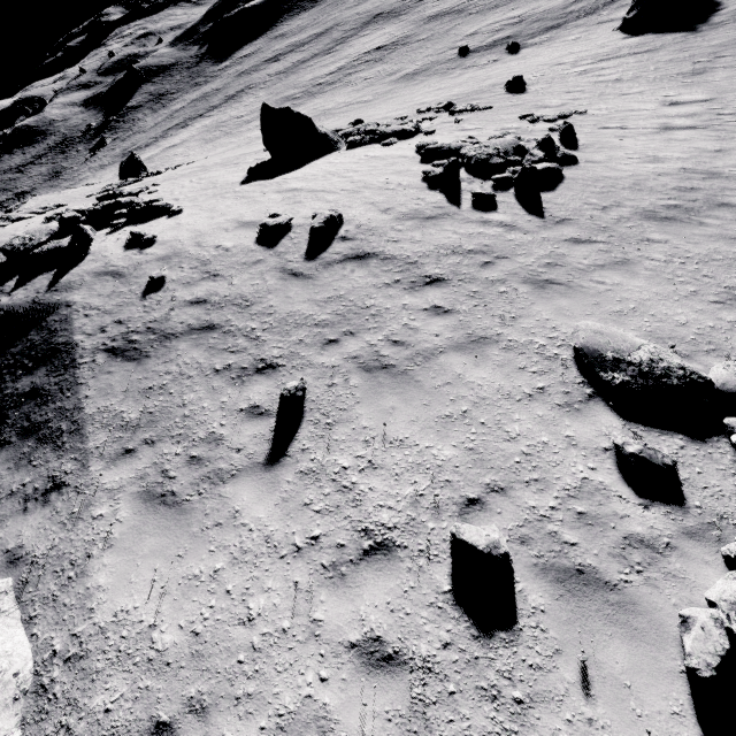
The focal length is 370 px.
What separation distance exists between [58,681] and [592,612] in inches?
245

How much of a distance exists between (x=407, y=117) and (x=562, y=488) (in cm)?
2476

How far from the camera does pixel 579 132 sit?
1439 cm

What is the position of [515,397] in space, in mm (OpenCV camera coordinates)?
(2419, 480, 6023)

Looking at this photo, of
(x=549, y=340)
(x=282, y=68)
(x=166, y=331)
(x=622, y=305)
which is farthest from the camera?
(x=282, y=68)

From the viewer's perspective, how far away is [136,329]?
8758 millimetres

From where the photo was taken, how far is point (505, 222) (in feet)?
32.6

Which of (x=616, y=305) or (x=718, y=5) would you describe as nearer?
(x=616, y=305)

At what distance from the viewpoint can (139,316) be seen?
906cm

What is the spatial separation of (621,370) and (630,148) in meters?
11.2

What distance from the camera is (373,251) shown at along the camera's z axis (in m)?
9.66

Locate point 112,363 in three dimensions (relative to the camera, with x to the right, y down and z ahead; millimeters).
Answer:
(-5633, -89, 8102)

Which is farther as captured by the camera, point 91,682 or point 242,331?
point 242,331

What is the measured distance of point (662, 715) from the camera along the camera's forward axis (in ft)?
11.4

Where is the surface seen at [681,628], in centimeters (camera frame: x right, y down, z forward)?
(322, 268, 378)

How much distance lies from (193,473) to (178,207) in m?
11.5

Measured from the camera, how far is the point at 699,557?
427 cm

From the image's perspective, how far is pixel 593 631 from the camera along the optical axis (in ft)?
12.9

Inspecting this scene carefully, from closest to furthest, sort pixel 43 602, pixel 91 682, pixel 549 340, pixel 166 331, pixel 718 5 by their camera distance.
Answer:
pixel 91 682 < pixel 43 602 < pixel 549 340 < pixel 166 331 < pixel 718 5

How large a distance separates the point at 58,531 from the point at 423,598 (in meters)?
5.73

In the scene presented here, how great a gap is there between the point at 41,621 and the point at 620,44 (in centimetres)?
3729

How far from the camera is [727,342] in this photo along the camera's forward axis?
642cm

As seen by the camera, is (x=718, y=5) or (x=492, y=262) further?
(x=718, y=5)
